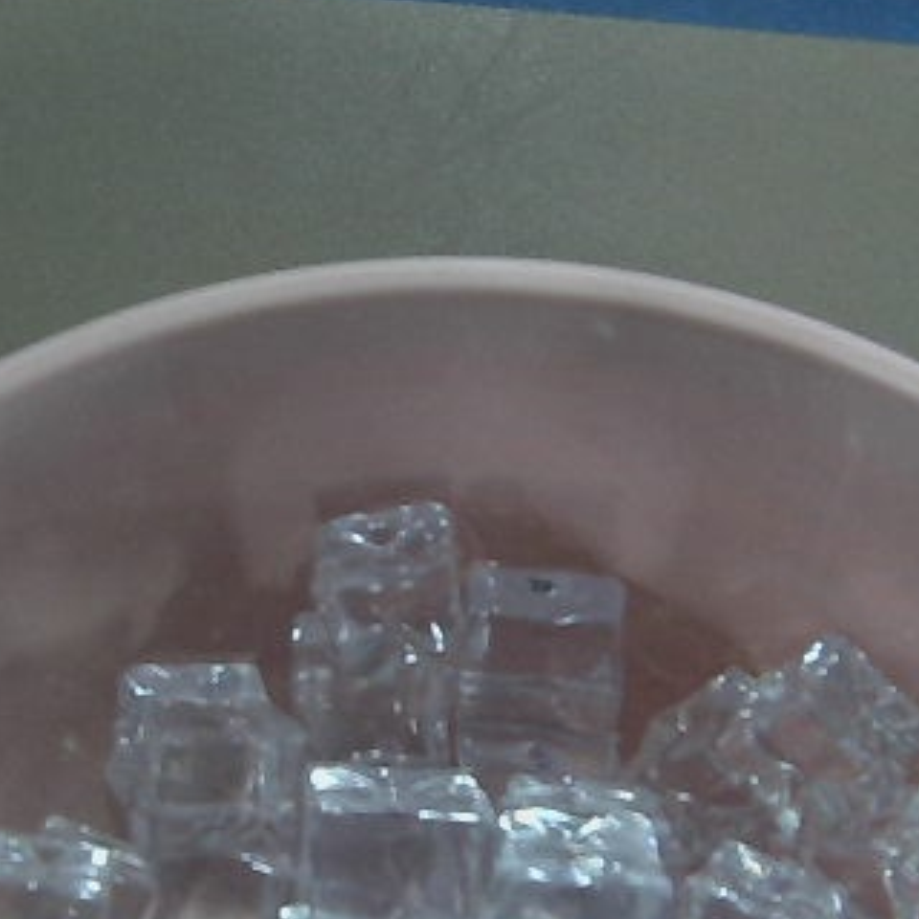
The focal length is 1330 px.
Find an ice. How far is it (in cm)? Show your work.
Location: (397, 834)
Edge pixels: (302, 836), (489, 864)
Size in the image = √((489 - 302)² + (864 - 836)²) = 189 px
Actual size ≈ 2.5 cm
Depth = focal length × actual size / size in the image = 1330 × 2.5 / 189 = 17.6 cm
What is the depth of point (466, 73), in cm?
23.9
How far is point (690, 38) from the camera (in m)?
0.241
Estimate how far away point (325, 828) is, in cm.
17.9
